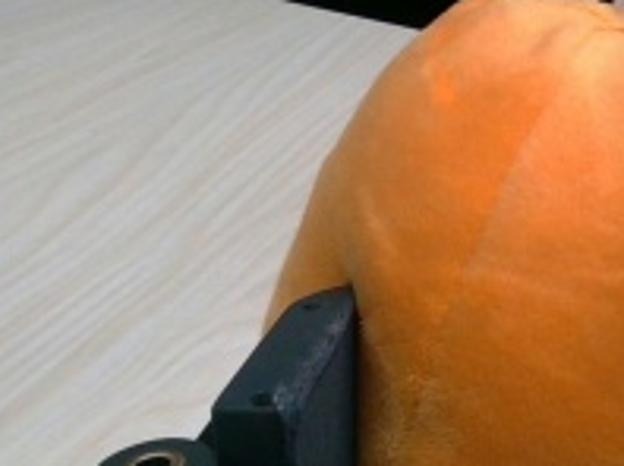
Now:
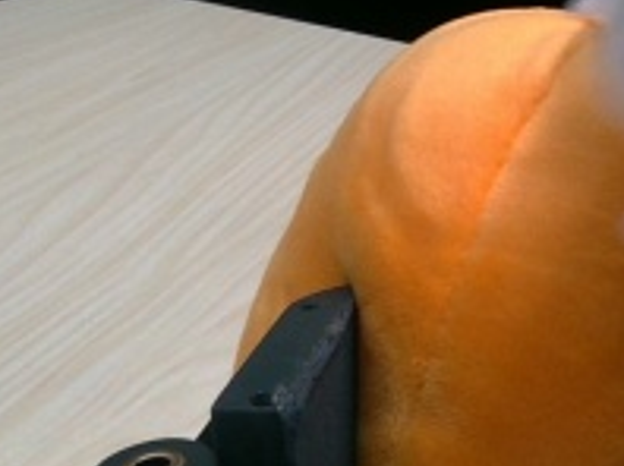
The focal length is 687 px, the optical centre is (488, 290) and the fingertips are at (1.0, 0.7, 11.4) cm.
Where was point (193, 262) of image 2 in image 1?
[216, 237]
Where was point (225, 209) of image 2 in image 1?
[243, 185]
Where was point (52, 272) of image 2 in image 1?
[74, 246]
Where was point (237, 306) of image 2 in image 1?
[261, 281]
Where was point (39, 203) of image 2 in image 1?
[57, 178]
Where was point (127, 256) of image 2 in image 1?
[149, 230]
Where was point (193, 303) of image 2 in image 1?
[219, 276]
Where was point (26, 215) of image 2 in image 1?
[45, 190]
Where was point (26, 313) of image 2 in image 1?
[51, 286]
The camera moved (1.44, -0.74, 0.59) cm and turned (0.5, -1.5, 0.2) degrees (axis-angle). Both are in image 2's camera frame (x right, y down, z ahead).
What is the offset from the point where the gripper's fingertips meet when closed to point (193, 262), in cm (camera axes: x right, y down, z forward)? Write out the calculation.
In image 1: (216, 237)
Lens distortion: small
Corrected for the turn = (216, 237) rotated by (-0.5, 1.5, -0.2) degrees = (237, 244)
Parallax in x = 237 - 193 = 44 px
Pixels from centre = 237 - 488 = -251 px
Depth = (focal length × move right - pixels from centre × move ahead) / parallax = (687 × 1.44 - (-251) × 0.59) / 44 = (989.28 - (-148.09)) / 44 = 1137.37 / 44 = 25.8 cm
Right of the camera = (x - centre x) × depth / focal length = (193 - 488) × 25.8 / 687 = -11.1 cm
Down from the camera = (y - centre y) × depth / focal length = (262 - 290) × 25.8 / 687 = -1.1 cm
Offset = (right, down, depth) - fingertips = (-11.1, -1.1, 25.8) - (1.0, 0.7, 11.4) = (-12.1, -1.8, 14.4) cm
Between the fingers? no
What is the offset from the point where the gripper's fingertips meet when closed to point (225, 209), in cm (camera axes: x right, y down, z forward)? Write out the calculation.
In image 1: (243, 185)
Lens distortion: small
Corrected for the turn = (243, 185) rotated by (-0.5, 1.5, -0.2) degrees = (263, 193)
Parallax in x = 263 - 225 = 38 px
Pixels from centre = 263 - 488 = -225 px
Depth = (focal length × move right - pixels from centre × move ahead) / parallax = (687 × 1.44 - (-225) × 0.59) / 38 = (989.28 - (-132.75)) / 38 = 1122.03 / 38 = 29.5 cm
Right of the camera = (x - centre x) × depth / focal length = (225 - 488) × 29.5 / 687 = -11.3 cm
Down from the camera = (y - centre y) × depth / focal length = (209 - 290) × 29.5 / 687 = -3.5 cm
Offset = (right, down, depth) - fingertips = (-11.3, -3.5, 29.5) - (1.0, 0.7, 11.4) = (-12.3, -4.2, 18.1) cm
Between the fingers? no
